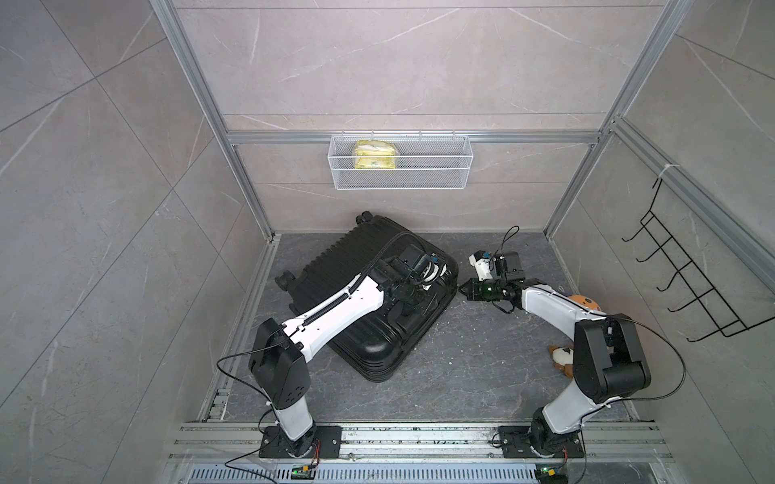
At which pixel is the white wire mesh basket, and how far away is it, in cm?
(420, 162), 91.3 cm
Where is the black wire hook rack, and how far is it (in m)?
(665, 241), 0.731 m
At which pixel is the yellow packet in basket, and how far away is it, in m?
(363, 147), 0.883 m
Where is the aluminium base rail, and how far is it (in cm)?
(445, 453), 74.4 cm
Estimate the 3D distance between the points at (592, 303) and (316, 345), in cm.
86.2
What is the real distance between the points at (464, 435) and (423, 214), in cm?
78.9
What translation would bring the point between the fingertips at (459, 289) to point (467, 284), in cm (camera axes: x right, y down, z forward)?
1.5, -1.9, -3.9
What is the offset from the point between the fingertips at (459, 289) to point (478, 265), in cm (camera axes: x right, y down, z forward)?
4.1, -7.8, -6.7
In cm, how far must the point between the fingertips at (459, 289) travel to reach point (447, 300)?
11.8
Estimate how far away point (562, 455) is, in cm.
73.1
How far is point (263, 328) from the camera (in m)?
0.461
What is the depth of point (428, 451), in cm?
74.4
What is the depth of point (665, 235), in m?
0.735
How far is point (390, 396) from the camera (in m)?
0.829
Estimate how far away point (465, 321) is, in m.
0.972
